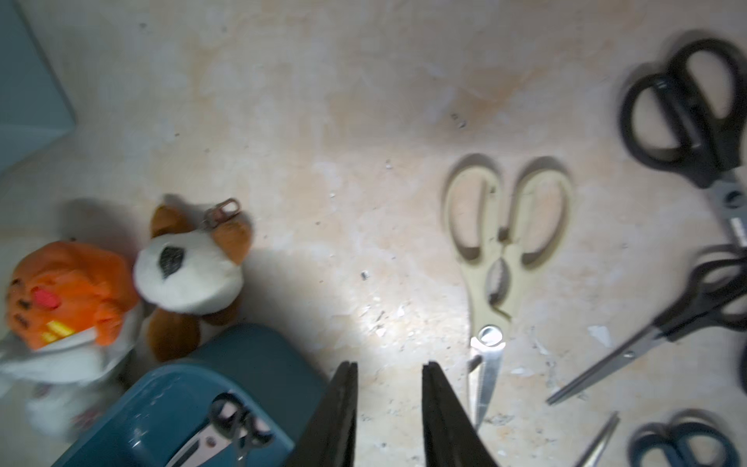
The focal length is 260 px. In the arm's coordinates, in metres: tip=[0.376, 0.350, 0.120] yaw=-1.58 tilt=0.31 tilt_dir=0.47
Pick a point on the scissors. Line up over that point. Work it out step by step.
Scissors: pixel (494, 315)
Where the gripper would land: (401, 274)
Offset right in the image ≈ 0.069 m
Offset up in the image ≈ -0.025 m
Image right, in the arm's axes = (cos(yaw), sin(yaw)) = (cos(-1.58), sin(-1.58)) = (-0.009, -1.000)
Image up, in the arm's axes = (-sin(yaw), cos(yaw)) = (1.000, -0.009)
Move = offset right × image right + offset up × image up = 0.069 × (-0.009, -1.000) + (-0.025) × (1.000, -0.009) = (-0.026, -0.069) m
Target = tip + move = (0.376, 0.350) + (-0.026, -0.069) = (0.350, 0.281) m
Length of the move = √((-0.026)² + (-0.069)²) = 0.074 m
Lined up before the move (within 0.02 m)? 0.074 ≥ 0.02, so no
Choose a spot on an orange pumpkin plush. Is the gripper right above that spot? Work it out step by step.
Orange pumpkin plush: pixel (71, 290)
Where the gripper would land: (401, 274)
Offset right in the image ≈ -0.214 m
Offset up in the image ≈ -0.004 m
Image right, in the arm's axes = (cos(yaw), sin(yaw)) = (cos(-1.58), sin(-1.58)) = (-0.009, -1.000)
Image up, in the arm's axes = (-sin(yaw), cos(yaw)) = (1.000, -0.009)
Move = offset right × image right + offset up × image up = -0.214 × (-0.009, -1.000) + (-0.004) × (1.000, -0.009) = (-0.002, 0.214) m
Target = tip + move = (0.376, 0.350) + (-0.002, 0.214) = (0.374, 0.564) m
Length of the move = √((-0.002)² + 0.214²) = 0.214 m
Lined up (within 0.02 m)? 0.214 ≥ 0.02, so no
